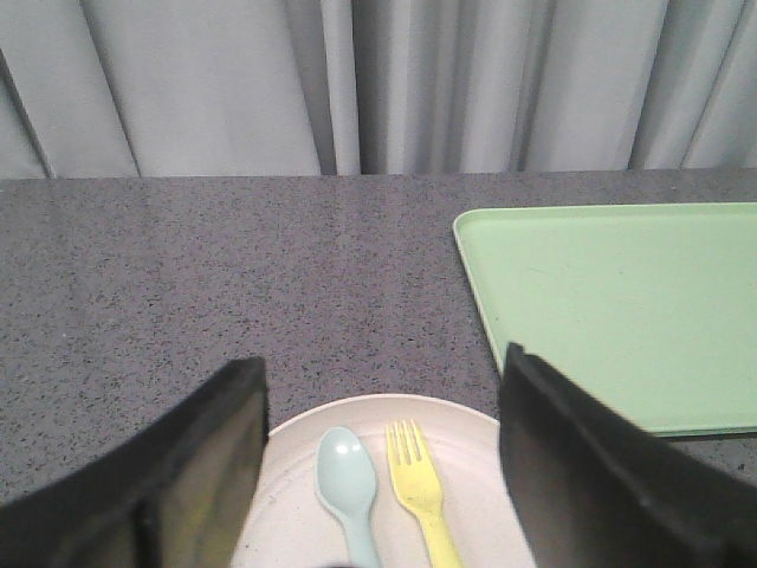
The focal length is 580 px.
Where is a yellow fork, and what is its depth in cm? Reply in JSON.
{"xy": [416, 488], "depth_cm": 31.9}
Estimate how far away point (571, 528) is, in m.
0.085
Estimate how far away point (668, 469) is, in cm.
7.3
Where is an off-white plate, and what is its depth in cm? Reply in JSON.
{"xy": [473, 503], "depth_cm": 31.8}
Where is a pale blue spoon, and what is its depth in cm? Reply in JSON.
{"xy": [349, 479], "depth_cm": 31.9}
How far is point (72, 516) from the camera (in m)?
0.063
